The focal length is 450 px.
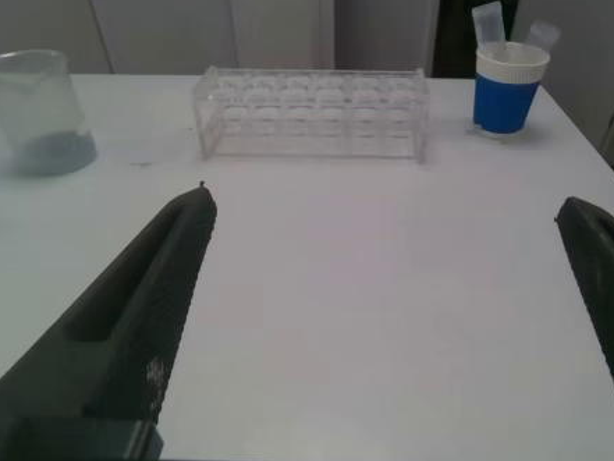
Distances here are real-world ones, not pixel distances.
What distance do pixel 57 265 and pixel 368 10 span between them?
3.648ft

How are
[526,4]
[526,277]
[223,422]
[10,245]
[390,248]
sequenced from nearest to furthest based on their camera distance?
[223,422] → [526,277] → [390,248] → [10,245] → [526,4]

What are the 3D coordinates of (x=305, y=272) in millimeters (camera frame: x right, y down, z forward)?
(0, 32, 354)

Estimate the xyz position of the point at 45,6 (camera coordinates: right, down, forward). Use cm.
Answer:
(-72.7, -62.7, 132.0)

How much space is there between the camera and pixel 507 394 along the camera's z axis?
262 mm

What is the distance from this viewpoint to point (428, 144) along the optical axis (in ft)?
1.640

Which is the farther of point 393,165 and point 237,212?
point 393,165

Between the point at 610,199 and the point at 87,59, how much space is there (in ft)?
4.837

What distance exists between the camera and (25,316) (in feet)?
1.106

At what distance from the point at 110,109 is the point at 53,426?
0.615 metres

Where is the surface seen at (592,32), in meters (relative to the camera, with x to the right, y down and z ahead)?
(0.891, -0.618, 1.320)

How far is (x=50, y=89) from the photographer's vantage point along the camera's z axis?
0.442 meters

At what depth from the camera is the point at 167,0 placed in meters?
1.304

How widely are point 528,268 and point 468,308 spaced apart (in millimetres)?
69

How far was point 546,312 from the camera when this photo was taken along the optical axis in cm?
30.7

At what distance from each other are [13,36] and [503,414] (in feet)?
5.216

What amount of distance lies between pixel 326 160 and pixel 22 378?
1.396 feet

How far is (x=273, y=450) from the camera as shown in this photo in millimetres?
249

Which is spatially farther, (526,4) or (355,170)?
(526,4)

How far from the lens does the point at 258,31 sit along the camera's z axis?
125.0cm

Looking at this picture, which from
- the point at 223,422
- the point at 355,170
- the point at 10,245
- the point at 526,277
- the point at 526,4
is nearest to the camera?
the point at 223,422

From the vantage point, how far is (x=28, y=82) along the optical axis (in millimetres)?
426

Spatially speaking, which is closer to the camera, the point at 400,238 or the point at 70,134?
the point at 400,238
